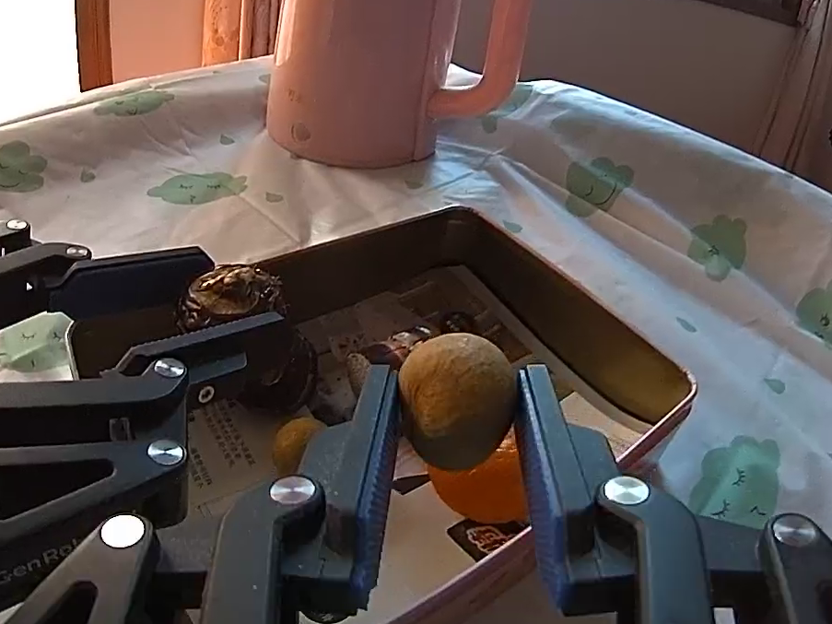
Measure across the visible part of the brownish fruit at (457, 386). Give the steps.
Physical span ≈ 2.8 cm
Edge pixels: (451, 334), (468, 468)
Apparent span = sqrt((468 - 451)^2 + (468 - 334)^2) = 135 px
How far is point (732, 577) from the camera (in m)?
0.06
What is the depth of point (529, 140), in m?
0.42
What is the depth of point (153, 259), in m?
0.16
